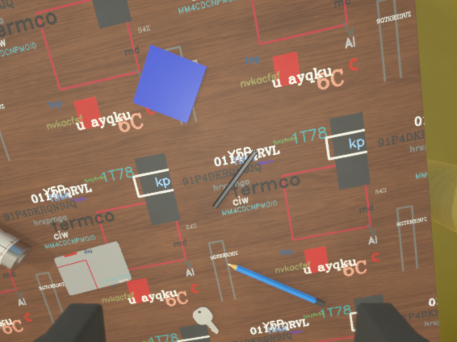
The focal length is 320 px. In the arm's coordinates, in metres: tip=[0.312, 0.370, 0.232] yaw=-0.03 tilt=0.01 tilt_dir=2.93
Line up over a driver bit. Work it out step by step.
Driver bit: at (234, 179)
Where the gripper would land: (230, 168)
Gap right in the picture ≈ 0.004 m
Gap up in the picture ≈ -0.012 m
Picture right, in the arm's axes = (cos(yaw), sin(yaw)) = (cos(-0.03), sin(-0.03)) = (1.000, -0.030)
Picture up, in the arm's axes = (-sin(yaw), cos(yaw)) = (0.030, 1.000)
Move = gap right * picture right + gap up * picture up = 0.004 * (1.000, -0.030) + (-0.012) * (0.030, 1.000) = (0.004, -0.012) m
Target = tip + move = (0.312, 0.370) + (0.004, -0.012) = (0.316, 0.358) m
Length of the move = sqrt(0.004^2 + (-0.012)^2) = 0.013 m
Lined up before moving (within 0.02 m)? 0.013 < 0.02, so yes
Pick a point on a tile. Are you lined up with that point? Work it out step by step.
Tile: at (169, 84)
Where the gripper would land: (230, 168)
Gap right in the picture ≈ -0.066 m
Gap up in the picture ≈ 0.094 m
Picture right, in the arm's axes = (cos(yaw), sin(yaw)) = (cos(-0.03), sin(-0.03)) = (1.000, -0.030)
Picture up, in the arm's axes = (-sin(yaw), cos(yaw)) = (0.030, 1.000)
Move = gap right * picture right + gap up * picture up = -0.066 * (1.000, -0.030) + 0.094 * (0.030, 1.000) = (-0.063, 0.096) m
Target = tip + move = (0.312, 0.370) + (-0.063, 0.096) = (0.249, 0.466) m
Length of the move = sqrt((-0.063)^2 + 0.096^2) = 0.115 m
Lined up (within 0.02 m)? 0.115 >= 0.02, so no
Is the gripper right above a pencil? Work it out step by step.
Pencil: at (278, 285)
Where the gripper would land: (230, 168)
Gap right in the picture ≈ 0.057 m
Gap up in the picture ≈ -0.144 m
Picture right, in the arm's axes = (cos(yaw), sin(yaw)) = (cos(-0.03), sin(-0.03)) = (1.000, -0.030)
Picture up, in the arm's axes = (-sin(yaw), cos(yaw)) = (0.030, 1.000)
Move = gap right * picture right + gap up * picture up = 0.057 * (1.000, -0.030) + (-0.144) * (0.030, 1.000) = (0.053, -0.146) m
Target = tip + move = (0.312, 0.370) + (0.053, -0.146) = (0.365, 0.224) m
Length of the move = sqrt(0.053^2 + (-0.146)^2) = 0.155 m
Lined up (within 0.02 m)? 0.155 >= 0.02, so no
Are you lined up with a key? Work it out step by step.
Key: at (204, 318)
Where the gripper would land: (230, 168)
Gap right in the picture ≈ -0.035 m
Gap up in the picture ≈ -0.193 m
Picture right, in the arm's axes = (cos(yaw), sin(yaw)) = (cos(-0.03), sin(-0.03)) = (1.000, -0.030)
Picture up, in the arm's axes = (-sin(yaw), cos(yaw)) = (0.030, 1.000)
Move = gap right * picture right + gap up * picture up = -0.035 * (1.000, -0.030) + (-0.193) * (0.030, 1.000) = (-0.041, -0.192) m
Target = tip + move = (0.312, 0.370) + (-0.041, -0.192) = (0.271, 0.178) m
Length of the move = sqrt((-0.041)^2 + (-0.192)^2) = 0.196 m
Lined up (within 0.02 m)? 0.196 >= 0.02, so no
